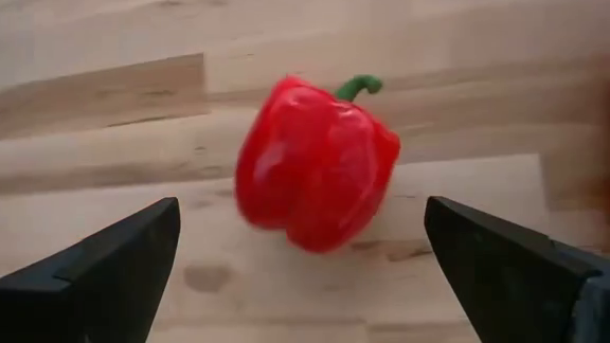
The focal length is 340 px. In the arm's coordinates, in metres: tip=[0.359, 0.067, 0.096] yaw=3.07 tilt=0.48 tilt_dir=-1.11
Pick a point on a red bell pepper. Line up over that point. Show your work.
Red bell pepper: pixel (315, 163)
Going straight down, the gripper lands at: (328, 198)
Offset right in the image ≈ -0.005 m
Offset up in the image ≈ 0.016 m
Image right, in the arm's axes = (cos(yaw), sin(yaw)) = (cos(3.07), sin(3.07)) = (-0.997, 0.072)
Image up, in the arm's axes = (-sin(yaw), cos(yaw)) = (-0.072, -0.997)
Move = offset right × image right + offset up × image up = -0.005 × (-0.997, 0.072) + 0.016 × (-0.072, -0.997) = (0.004, -0.016) m
Goal = tip + move = (0.359, 0.067) + (0.004, -0.016) = (0.363, 0.051) m
Distance to move = √(0.004² + (-0.016)²) = 0.016 m
Lined up before moving (within 0.02 m)? 0.016 < 0.02, so yes
